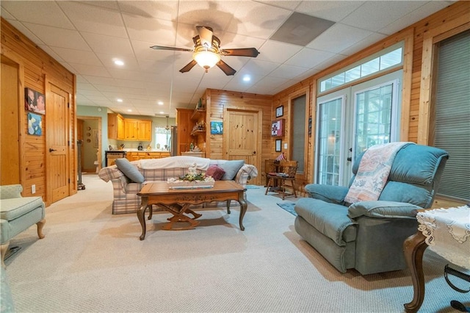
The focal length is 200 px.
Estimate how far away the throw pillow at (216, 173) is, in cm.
352.7
